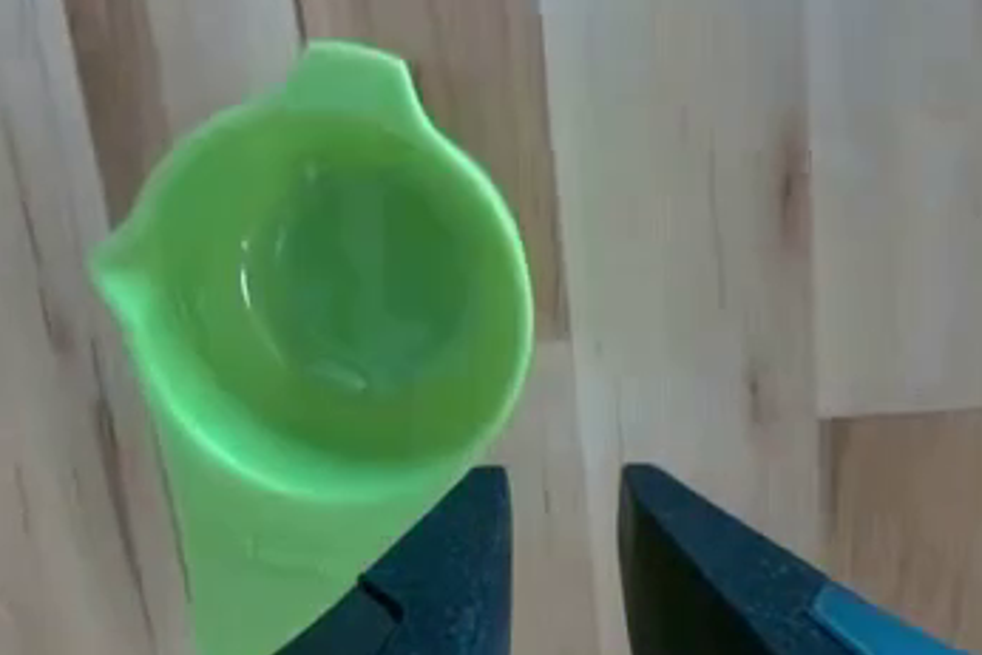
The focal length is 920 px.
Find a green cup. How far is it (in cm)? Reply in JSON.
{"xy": [319, 341], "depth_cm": 17.6}
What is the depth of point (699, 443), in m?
0.175
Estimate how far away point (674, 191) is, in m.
0.164
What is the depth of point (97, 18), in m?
0.170
